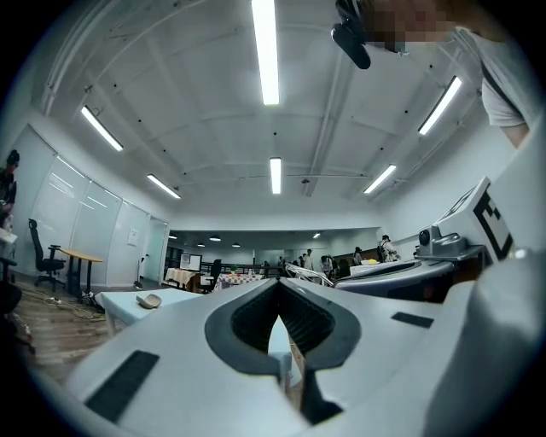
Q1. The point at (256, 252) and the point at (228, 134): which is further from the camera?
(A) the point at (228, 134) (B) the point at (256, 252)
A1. B

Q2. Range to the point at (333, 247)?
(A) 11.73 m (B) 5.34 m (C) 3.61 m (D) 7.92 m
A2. B

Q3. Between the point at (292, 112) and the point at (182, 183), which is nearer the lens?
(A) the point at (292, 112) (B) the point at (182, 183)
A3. A

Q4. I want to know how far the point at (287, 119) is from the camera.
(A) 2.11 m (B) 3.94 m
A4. A

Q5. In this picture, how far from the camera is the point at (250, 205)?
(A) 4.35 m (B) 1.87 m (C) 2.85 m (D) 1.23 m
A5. A

